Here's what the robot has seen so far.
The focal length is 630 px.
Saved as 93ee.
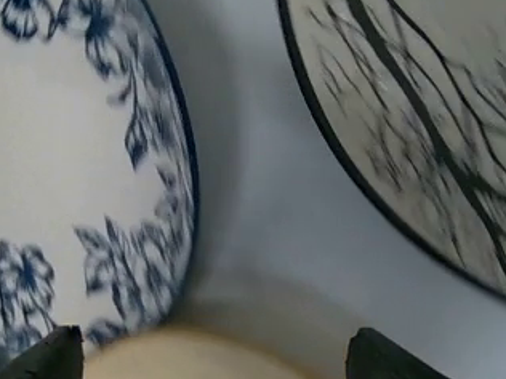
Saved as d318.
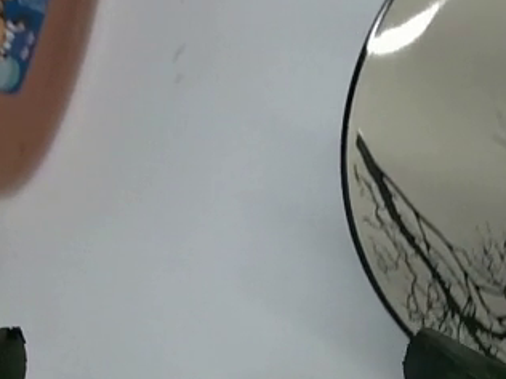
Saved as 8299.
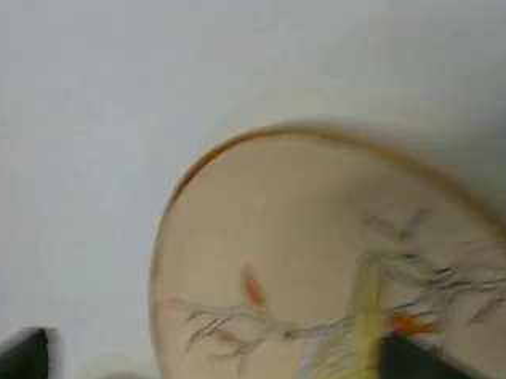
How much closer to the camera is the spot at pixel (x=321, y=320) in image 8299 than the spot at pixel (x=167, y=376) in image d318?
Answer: 11.9 cm
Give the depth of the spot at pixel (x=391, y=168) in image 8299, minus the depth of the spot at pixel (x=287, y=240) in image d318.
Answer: -9.4 cm
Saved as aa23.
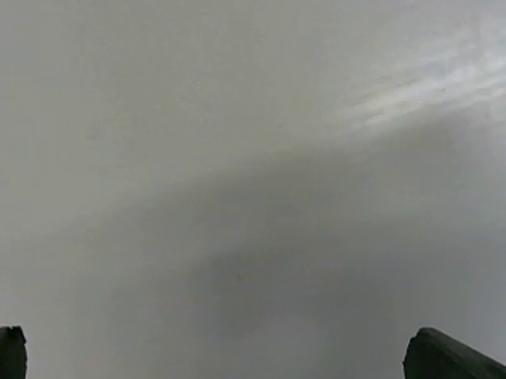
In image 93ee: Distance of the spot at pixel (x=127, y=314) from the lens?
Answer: 25.0 cm
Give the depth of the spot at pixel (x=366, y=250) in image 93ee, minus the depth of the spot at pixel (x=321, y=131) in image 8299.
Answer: -6.2 cm
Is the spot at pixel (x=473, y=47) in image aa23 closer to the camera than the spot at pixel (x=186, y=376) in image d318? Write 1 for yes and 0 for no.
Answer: 1
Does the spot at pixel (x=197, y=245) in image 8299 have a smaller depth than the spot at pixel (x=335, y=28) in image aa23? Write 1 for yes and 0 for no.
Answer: 0
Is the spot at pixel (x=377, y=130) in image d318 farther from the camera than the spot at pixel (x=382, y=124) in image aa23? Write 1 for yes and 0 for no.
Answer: 1
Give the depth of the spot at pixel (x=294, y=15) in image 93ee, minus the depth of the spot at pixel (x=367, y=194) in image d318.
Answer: -9.5 cm
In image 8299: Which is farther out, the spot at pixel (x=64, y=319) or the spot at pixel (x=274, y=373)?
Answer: The spot at pixel (x=64, y=319)
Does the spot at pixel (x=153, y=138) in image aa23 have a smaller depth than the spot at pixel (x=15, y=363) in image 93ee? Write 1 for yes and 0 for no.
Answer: 0
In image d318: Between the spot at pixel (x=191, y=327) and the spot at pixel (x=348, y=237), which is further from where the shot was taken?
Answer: The spot at pixel (x=191, y=327)
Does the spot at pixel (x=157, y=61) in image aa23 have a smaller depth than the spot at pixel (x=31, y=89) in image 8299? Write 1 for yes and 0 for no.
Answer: 1
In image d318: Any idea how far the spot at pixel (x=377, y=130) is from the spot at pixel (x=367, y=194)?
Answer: 3.0 cm
